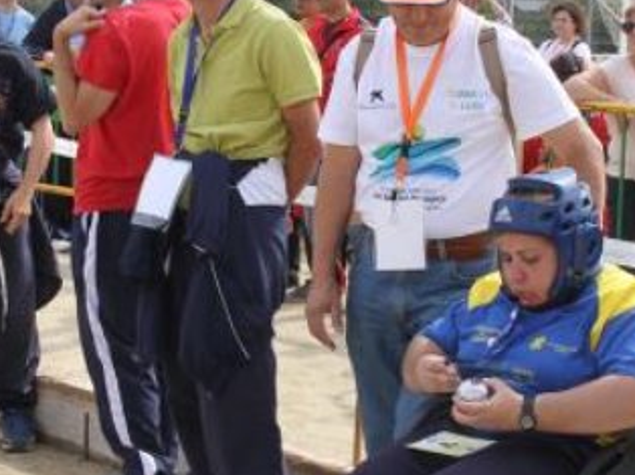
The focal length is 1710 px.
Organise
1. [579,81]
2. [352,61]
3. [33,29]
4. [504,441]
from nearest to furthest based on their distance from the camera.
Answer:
[504,441] → [352,61] → [579,81] → [33,29]

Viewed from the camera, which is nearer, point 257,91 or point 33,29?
point 257,91

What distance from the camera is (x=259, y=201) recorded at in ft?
15.9

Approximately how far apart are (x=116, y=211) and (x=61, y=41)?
1.79 feet

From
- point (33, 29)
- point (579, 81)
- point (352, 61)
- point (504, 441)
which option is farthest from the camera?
point (33, 29)

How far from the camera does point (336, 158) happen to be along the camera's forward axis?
15.2ft

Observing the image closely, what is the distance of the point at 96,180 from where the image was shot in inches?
211

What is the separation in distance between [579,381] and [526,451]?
0.63ft

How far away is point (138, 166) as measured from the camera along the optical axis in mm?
5316

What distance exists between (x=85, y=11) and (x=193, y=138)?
1.96 ft

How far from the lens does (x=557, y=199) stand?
3737 mm

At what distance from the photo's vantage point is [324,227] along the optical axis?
184 inches

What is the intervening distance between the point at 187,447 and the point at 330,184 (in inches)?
42.0

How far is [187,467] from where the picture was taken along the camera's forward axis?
5.55m

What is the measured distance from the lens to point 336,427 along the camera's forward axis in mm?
6856

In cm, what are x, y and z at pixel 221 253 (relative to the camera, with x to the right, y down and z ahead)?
(-27, 5, 479)

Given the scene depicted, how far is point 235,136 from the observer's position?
4829 millimetres

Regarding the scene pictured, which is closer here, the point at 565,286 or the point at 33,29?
the point at 565,286

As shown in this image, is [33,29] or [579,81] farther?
[33,29]

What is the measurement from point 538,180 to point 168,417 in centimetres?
230

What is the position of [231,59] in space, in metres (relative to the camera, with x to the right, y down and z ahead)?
(-0.24, -0.50, 4.85)

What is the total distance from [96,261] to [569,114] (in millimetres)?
1739

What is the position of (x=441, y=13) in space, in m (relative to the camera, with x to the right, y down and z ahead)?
(0.31, -0.57, 4.35)
